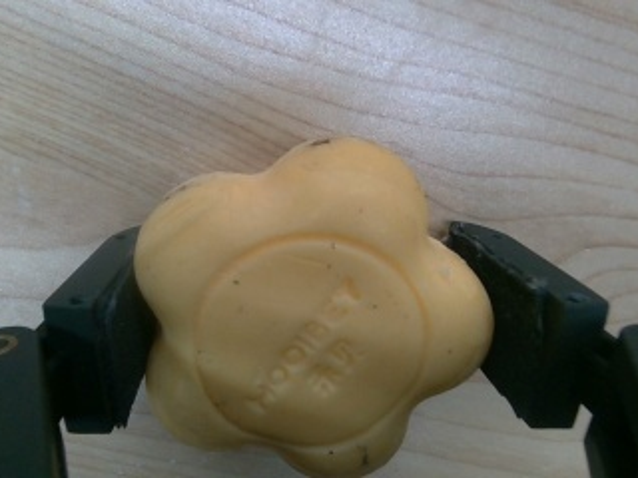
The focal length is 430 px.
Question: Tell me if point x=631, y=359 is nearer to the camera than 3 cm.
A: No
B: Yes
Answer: A

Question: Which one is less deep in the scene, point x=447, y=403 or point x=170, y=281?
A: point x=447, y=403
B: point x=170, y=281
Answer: B

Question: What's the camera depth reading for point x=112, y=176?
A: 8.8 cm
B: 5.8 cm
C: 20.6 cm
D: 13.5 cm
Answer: A

